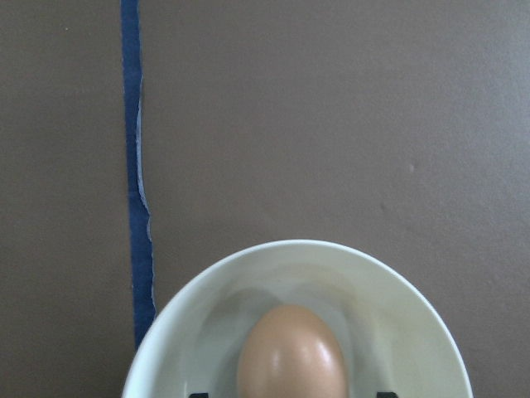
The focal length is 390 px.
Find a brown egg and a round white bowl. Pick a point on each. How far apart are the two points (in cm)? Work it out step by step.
Brown egg: at (291, 351), depth ≈ 15.1 cm
Round white bowl: at (248, 264), depth ≈ 16.1 cm
Gap in the image plane ≈ 3.7 cm
Depth gap = 16.1 - 15.1 = 1.0 cm
Total distance = sqrt(gap in the image plane^2 + depth gap^2) = sqrt(3.7^2 + 1.0^2) = 3.8 cm
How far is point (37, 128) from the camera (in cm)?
19.1
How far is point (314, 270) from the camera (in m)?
0.172
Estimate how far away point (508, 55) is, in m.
0.227
